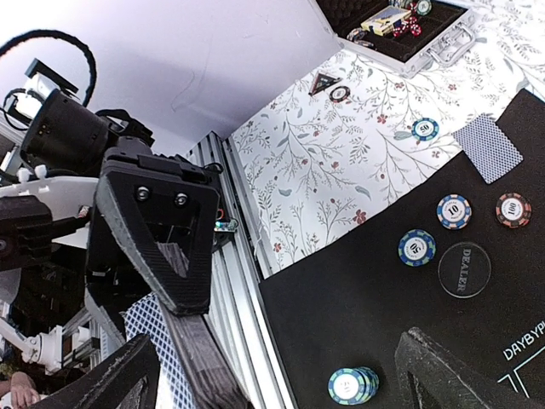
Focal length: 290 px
Prompt: Which direction, left or right, aligns the end effector with the poker chip at (453, 208)?
Response: right

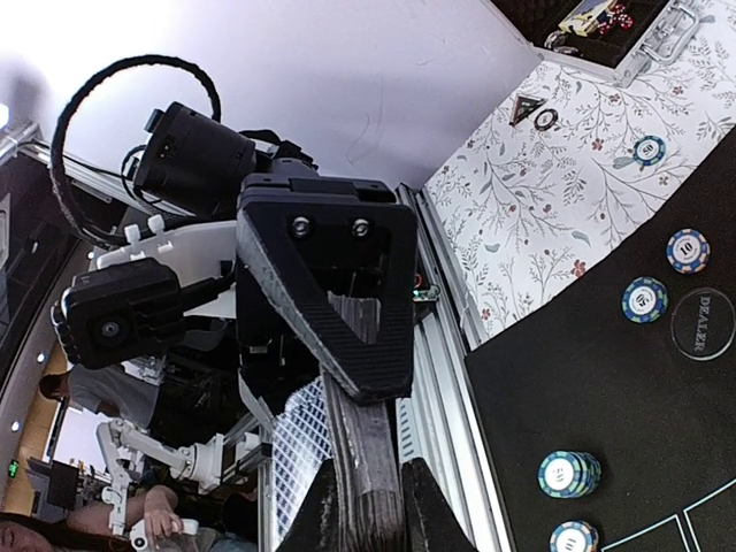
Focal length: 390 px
Prompt: Which direction, left or right, aligns the end effector with the dark disc at (704, 316)?
Response: right

